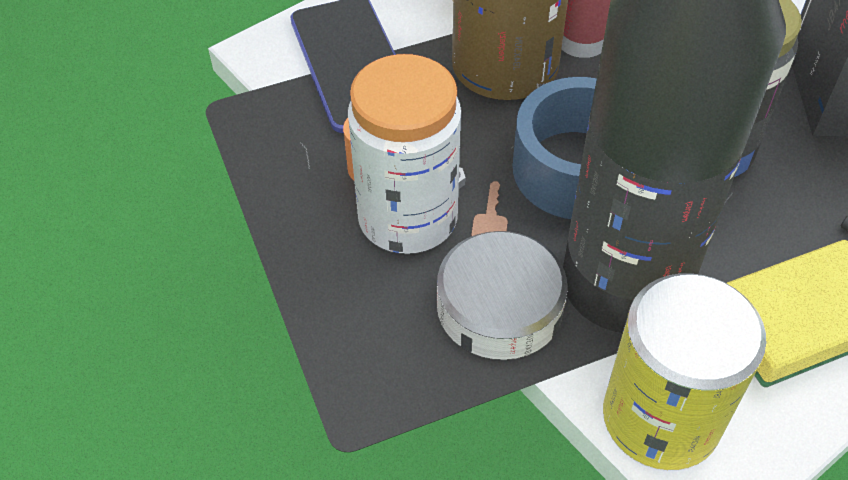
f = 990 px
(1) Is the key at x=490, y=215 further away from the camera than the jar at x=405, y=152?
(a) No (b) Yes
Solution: (b) Yes
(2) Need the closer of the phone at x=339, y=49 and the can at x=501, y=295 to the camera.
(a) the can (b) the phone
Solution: (a) the can
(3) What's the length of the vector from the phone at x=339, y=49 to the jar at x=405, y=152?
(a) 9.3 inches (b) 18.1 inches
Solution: (a) 9.3 inches
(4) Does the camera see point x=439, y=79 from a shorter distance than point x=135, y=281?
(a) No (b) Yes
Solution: (b) Yes
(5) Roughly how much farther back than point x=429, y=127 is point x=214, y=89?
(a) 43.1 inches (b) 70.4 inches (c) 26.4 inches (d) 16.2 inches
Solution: (a) 43.1 inches
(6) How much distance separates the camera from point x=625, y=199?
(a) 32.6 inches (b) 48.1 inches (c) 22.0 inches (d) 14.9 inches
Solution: (c) 22.0 inches
